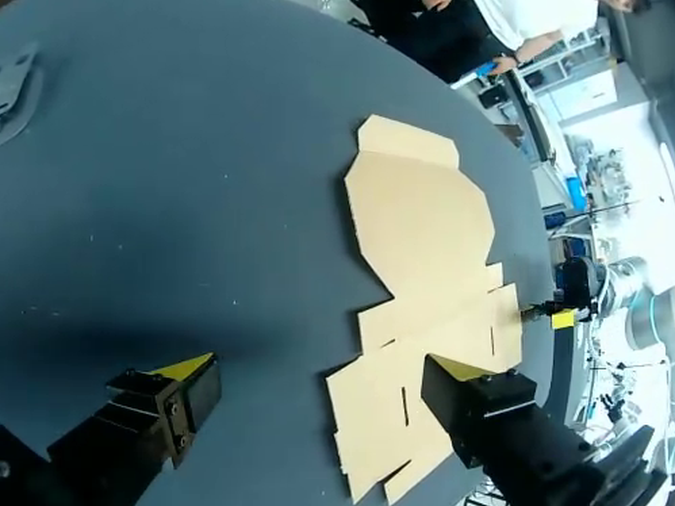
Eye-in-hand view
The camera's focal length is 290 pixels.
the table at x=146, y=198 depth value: 0.15 metres
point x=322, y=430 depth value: 0.19 metres
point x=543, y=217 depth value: 0.65 metres
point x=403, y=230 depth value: 0.28 metres
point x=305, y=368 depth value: 0.19 metres
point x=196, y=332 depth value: 0.16 metres
